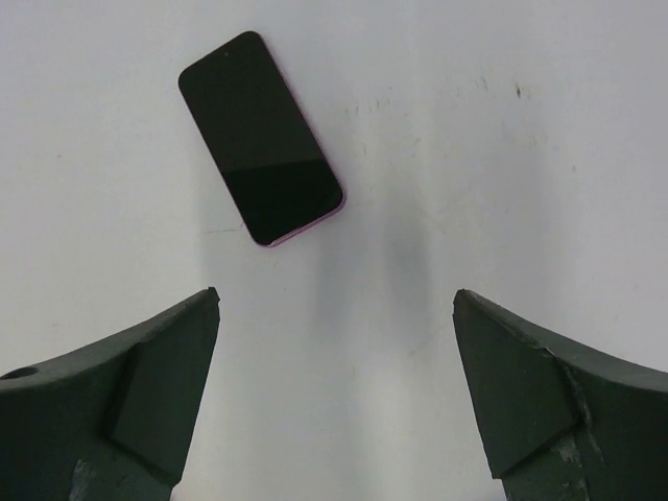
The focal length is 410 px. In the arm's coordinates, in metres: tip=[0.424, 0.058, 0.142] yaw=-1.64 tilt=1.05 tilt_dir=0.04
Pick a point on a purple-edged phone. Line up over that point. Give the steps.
Purple-edged phone: pixel (284, 187)
Going straight down, the gripper lands at: (371, 306)
Error right in the image ≈ -0.058 m
Error up in the image ≈ 0.082 m
Image right, in the arm's axes = (cos(yaw), sin(yaw)) = (cos(-1.64), sin(-1.64)) = (-0.069, -0.998)
Image up, in the arm's axes = (-sin(yaw), cos(yaw)) = (0.998, -0.069)
Move = error right * image right + error up * image up = -0.058 * (-0.069, -0.998) + 0.082 * (0.998, -0.069) = (0.086, 0.052) m
Goal = tip + move = (0.424, 0.058) + (0.086, 0.052) = (0.510, 0.110) m
Distance to move = sqrt(0.086^2 + 0.052^2) = 0.100 m
Lined up before the move (within 0.02 m)? 0.100 >= 0.02, so no
